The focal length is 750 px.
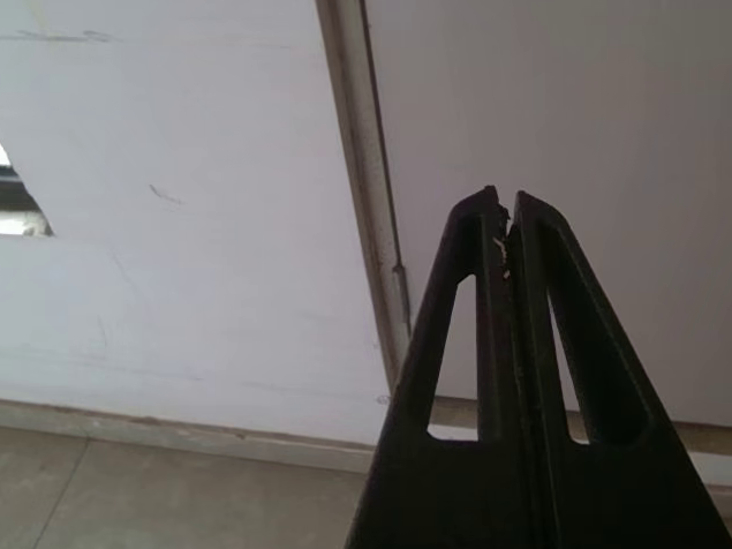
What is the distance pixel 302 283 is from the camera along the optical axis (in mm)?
936

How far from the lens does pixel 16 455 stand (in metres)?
1.350

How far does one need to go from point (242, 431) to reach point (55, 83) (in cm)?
66.3

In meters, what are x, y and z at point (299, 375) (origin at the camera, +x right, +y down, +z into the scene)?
(-0.093, 0.143, 1.094)

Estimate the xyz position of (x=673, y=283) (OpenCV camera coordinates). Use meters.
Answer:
(0.357, 0.010, 0.842)

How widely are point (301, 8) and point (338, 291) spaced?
1.242 ft

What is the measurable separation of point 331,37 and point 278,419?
693 mm

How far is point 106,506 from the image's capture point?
4.174 feet

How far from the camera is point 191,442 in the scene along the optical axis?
1.281 meters

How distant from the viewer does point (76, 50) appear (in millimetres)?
735

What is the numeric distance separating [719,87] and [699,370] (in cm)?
44.5

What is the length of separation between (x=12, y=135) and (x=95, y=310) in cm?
30.4

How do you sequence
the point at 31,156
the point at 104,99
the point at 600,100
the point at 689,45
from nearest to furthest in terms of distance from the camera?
the point at 689,45 → the point at 600,100 → the point at 104,99 → the point at 31,156

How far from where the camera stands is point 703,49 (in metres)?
0.621

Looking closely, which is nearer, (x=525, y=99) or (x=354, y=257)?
(x=525, y=99)

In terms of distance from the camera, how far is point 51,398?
4.254ft

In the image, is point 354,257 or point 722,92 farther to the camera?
point 354,257

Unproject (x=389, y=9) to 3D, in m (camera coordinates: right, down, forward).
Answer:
(0.021, -0.238, 0.666)

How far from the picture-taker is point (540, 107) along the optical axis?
2.315 ft

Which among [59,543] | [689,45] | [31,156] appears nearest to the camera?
[689,45]

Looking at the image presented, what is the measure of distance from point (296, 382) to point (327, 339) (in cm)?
12.8

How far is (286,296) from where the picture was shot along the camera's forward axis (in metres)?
0.962

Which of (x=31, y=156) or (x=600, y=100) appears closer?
(x=600, y=100)
